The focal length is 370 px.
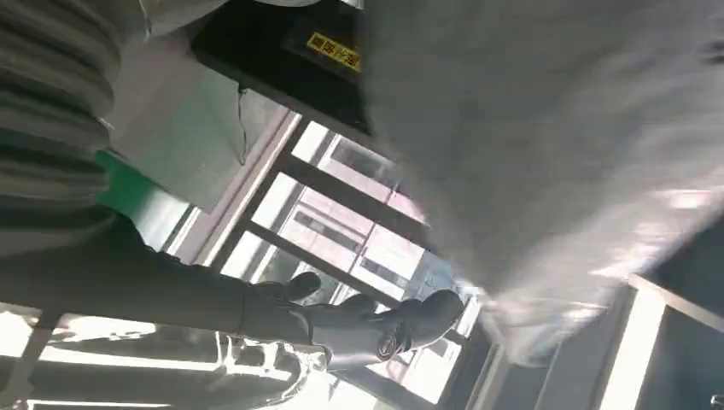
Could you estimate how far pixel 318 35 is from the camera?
1.357ft

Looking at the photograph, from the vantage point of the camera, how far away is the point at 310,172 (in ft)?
7.513

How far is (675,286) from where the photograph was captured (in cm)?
39.7

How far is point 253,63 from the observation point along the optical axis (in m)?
0.402

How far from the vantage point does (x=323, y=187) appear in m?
2.288

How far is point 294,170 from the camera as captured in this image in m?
2.259

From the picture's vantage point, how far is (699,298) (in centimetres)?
39.5

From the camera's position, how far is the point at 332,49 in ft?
1.349
